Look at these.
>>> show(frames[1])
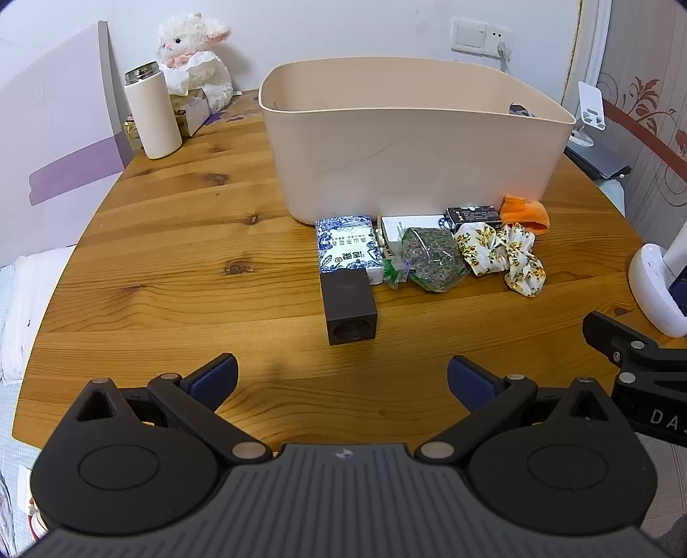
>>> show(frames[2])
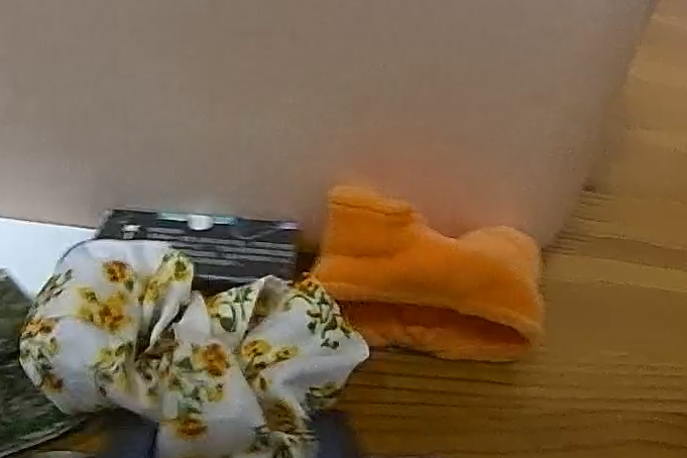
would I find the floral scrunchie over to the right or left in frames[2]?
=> Left
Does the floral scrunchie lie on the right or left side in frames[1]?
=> Right
